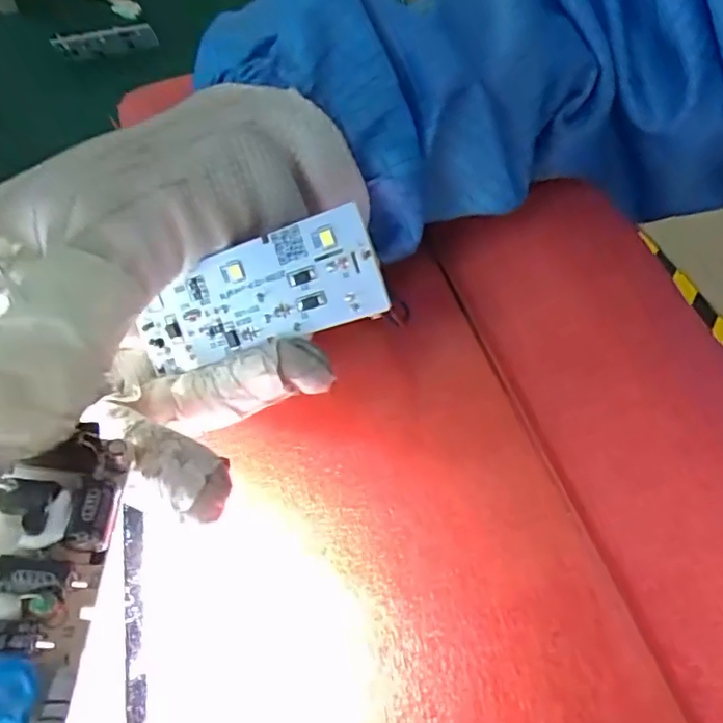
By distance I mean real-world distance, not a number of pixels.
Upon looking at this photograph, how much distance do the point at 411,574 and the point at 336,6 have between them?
16.4 cm

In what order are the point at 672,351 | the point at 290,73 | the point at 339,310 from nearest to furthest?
the point at 339,310 < the point at 290,73 < the point at 672,351

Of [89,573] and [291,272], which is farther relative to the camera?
[291,272]

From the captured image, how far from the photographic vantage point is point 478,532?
0.516 feet

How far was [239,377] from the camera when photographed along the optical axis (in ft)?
0.449

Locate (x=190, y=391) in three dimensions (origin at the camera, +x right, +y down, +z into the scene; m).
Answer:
(-0.041, 0.007, 0.142)

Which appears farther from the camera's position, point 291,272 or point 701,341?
point 701,341

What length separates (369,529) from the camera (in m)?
0.162

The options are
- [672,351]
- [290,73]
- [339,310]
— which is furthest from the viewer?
[672,351]

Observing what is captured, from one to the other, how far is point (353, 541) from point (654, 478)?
0.084m

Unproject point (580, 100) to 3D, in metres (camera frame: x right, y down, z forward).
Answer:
(0.085, -0.101, 0.231)

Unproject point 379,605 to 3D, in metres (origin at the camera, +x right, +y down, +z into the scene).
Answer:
(0.005, 0.061, 0.149)

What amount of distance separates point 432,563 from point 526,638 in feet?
0.091

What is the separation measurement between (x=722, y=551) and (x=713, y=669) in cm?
2.9

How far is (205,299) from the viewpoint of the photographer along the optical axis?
0.143 m

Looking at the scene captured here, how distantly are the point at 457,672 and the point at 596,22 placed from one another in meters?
0.233

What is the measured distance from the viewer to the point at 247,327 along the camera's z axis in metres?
0.141

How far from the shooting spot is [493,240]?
220mm

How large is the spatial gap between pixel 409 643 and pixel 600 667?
0.043 metres

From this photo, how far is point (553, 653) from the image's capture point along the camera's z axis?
137 millimetres

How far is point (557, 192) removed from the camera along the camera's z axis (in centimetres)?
23.9

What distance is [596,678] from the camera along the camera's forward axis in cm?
13.3

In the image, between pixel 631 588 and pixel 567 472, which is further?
pixel 567 472
